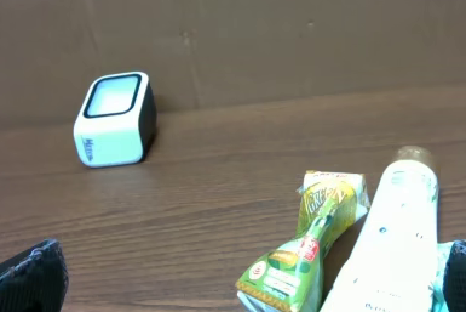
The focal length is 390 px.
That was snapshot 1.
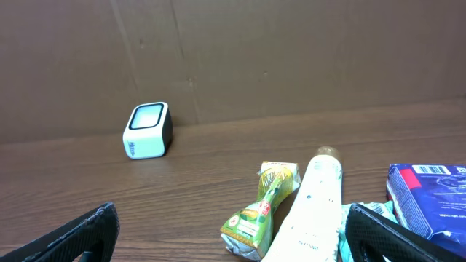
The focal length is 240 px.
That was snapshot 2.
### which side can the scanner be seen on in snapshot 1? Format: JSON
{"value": "left"}

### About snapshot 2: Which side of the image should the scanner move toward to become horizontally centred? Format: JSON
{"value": "right"}

